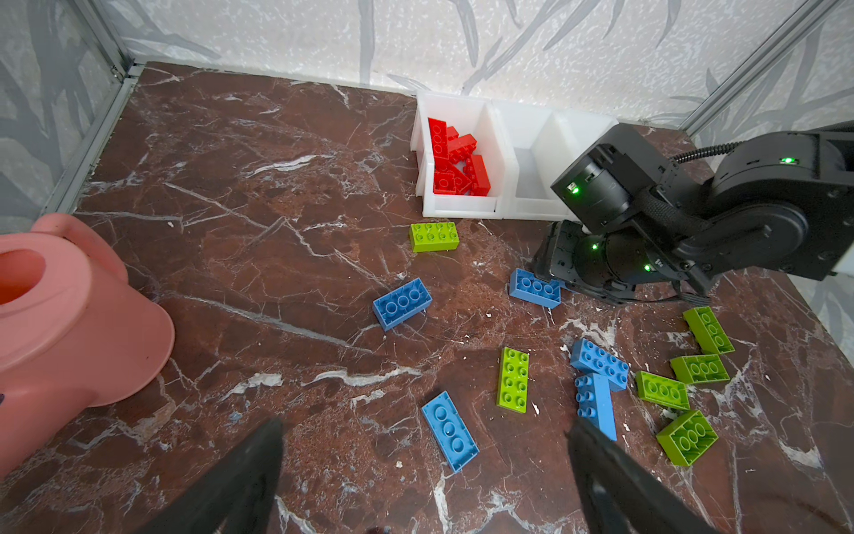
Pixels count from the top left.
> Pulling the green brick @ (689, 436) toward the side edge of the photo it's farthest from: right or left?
left
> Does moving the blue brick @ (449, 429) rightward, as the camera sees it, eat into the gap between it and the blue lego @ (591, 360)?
yes
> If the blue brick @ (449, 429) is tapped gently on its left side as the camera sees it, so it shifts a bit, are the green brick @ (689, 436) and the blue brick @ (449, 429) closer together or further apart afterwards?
closer together
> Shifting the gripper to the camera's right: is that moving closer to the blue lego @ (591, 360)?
yes
